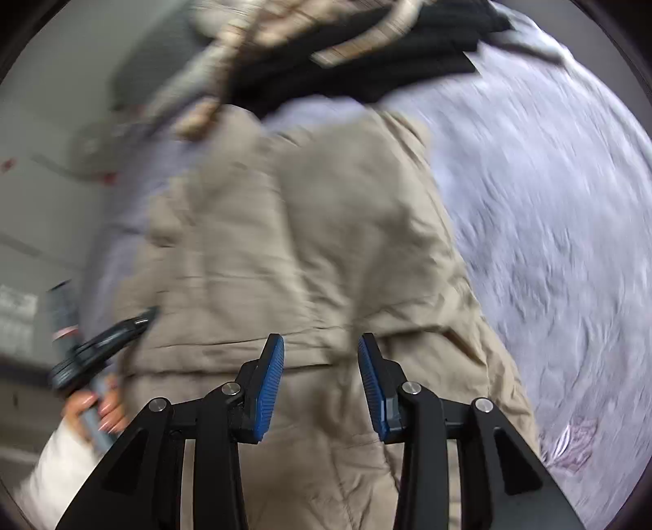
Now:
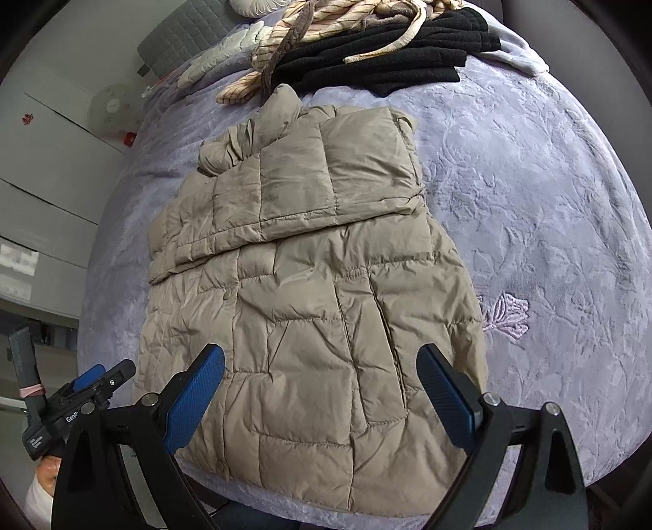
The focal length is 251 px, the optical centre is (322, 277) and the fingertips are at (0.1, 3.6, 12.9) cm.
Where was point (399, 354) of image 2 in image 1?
out of view
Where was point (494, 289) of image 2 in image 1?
[561, 419]
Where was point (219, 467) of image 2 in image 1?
out of view
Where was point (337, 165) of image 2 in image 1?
[308, 246]
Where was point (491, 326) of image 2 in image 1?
[549, 465]
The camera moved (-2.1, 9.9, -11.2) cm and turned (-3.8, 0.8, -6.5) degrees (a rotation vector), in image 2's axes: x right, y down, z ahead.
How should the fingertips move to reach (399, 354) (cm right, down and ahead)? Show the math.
In image 1: out of view, so can't triangulate
Depth by eye ~ 19.9 cm
Right of the camera ~ 6.6 cm
Down from the camera ~ 6.6 cm
Offset = (right, down, depth) - fingertips = (6.6, 6.6, 19.9) - (0.1, 3.6, 12.9) = (6.5, 3.0, 7.0) cm
Would closing now pinch that exact spot? no
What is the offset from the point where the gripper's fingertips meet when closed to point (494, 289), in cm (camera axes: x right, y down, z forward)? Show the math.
In image 1: (561, 419)
Lens distortion: too large to triangulate
Depth by eye ~ 21.0 cm
Right of the camera ~ 17.4 cm
Down from the camera ~ 1.2 cm
Offset = (right, down, depth) - fingertips = (17.4, 1.2, 21.0) - (0.1, 3.6, 12.9) = (17.3, -2.4, 8.1) cm
Would closing now pinch that exact spot? no
